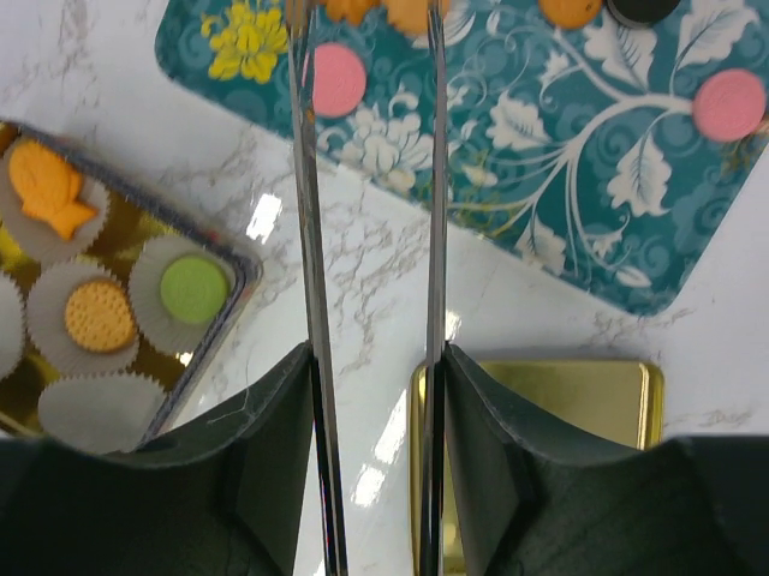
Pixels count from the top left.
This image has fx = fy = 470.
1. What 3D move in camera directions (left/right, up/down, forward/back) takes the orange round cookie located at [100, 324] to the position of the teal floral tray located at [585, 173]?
32.2 cm right; 10.1 cm up; 0.4 cm forward
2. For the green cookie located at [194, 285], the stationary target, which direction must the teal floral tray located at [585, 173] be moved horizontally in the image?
Left
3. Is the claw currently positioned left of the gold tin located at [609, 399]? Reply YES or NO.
YES
